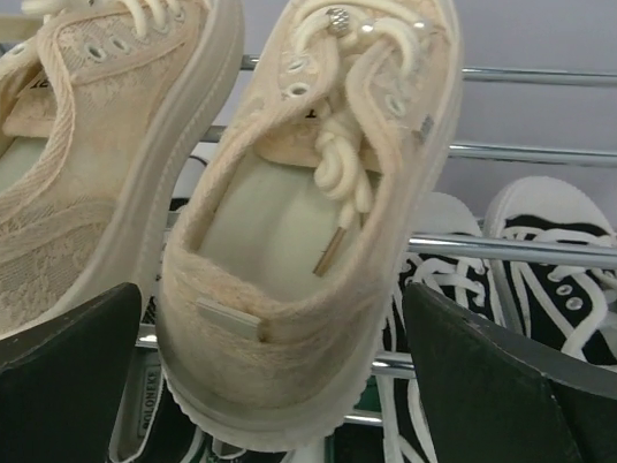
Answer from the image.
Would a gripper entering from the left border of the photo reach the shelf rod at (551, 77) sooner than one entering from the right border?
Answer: no
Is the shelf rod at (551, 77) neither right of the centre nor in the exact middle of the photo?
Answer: no
